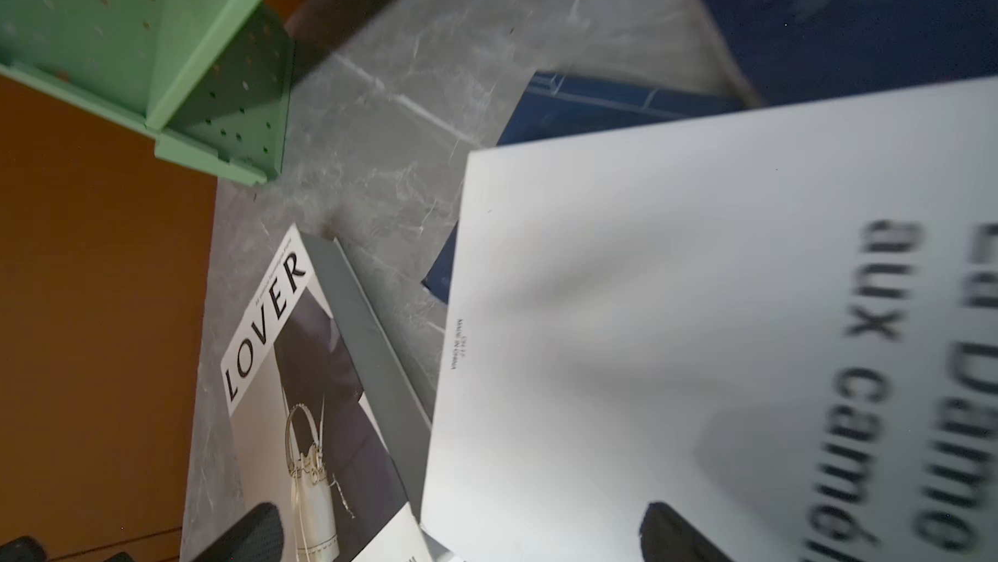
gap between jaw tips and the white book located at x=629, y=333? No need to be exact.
8 centimeters.
